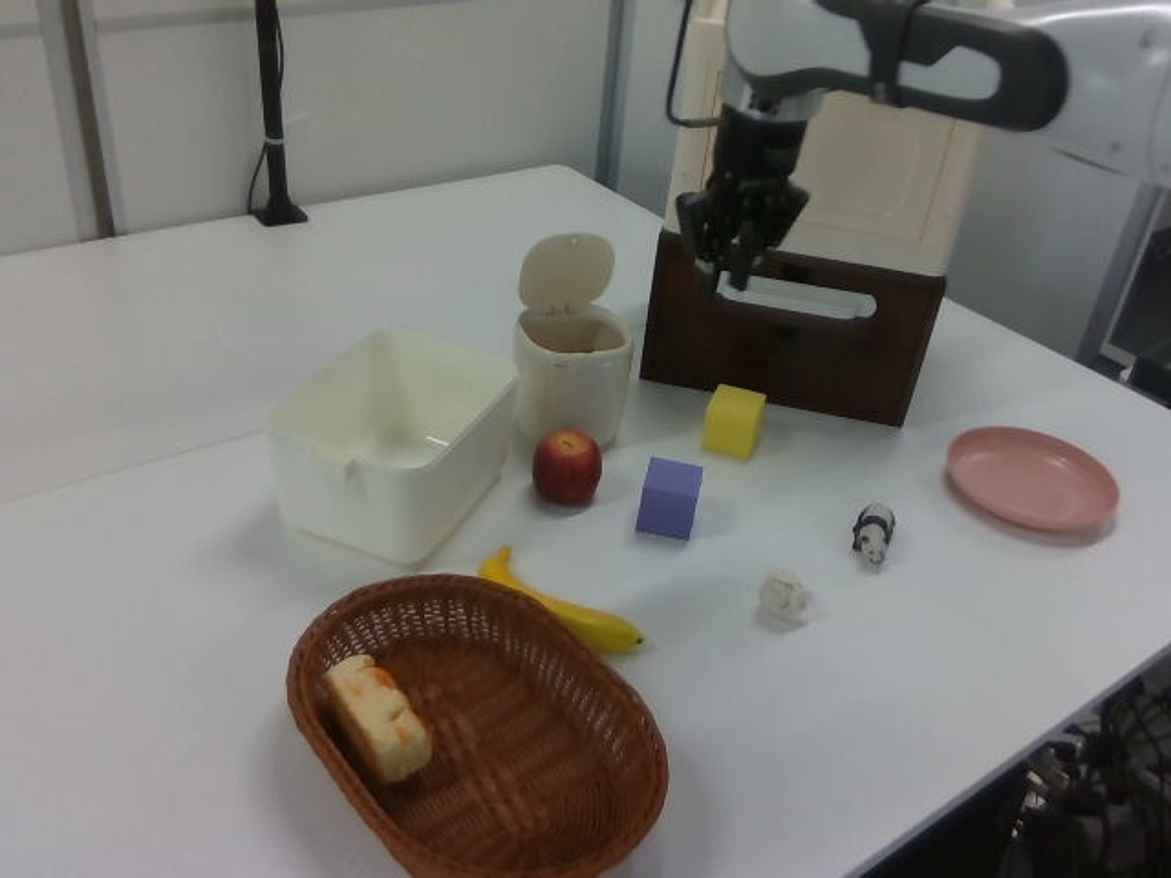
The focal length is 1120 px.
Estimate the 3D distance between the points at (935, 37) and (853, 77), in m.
0.06
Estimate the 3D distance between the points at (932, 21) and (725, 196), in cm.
31.0
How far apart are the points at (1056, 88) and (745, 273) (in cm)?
42.1
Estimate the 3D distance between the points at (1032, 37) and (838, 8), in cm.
13.0
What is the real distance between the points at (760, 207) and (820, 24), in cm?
27.5
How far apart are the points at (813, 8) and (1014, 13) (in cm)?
13.0
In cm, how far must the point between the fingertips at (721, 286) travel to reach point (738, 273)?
2.0
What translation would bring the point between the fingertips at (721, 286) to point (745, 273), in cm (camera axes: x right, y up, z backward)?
2.1, 1.1, 1.0
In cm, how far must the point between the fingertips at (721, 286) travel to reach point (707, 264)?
4.2
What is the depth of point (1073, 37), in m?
0.64
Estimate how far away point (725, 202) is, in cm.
97.9
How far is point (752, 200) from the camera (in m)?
0.99
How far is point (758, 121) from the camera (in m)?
0.95
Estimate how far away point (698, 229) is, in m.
0.98
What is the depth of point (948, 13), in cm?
68.4
